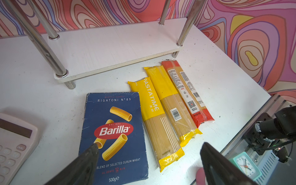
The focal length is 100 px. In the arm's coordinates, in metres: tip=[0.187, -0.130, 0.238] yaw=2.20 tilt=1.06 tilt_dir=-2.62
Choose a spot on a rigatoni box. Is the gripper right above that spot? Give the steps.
Rigatoni box: at (115, 128)
Spot straight below the gripper: (133, 158)
Error right in the image ≈ -0.048 m
Error up in the image ≈ 0.058 m
Image right, in the arm's axes = (cos(yaw), sin(yaw)) = (cos(2.20), sin(2.20)) = (-0.589, 0.808)
Image up, in the arm's axes = (-sin(yaw), cos(yaw)) = (-0.808, -0.589)
Move = error right × image right + error up × image up = -0.048 × (-0.589, 0.808) + 0.058 × (-0.808, -0.589) = (-0.019, -0.073) m
Target = tip + move = (0.187, -0.130) + (-0.019, -0.073) = (0.168, -0.203) m
Distance to move = √((-0.019)² + (-0.073)²) = 0.075 m
Lined up (within 0.02 m)? 0.075 ≥ 0.02, so no
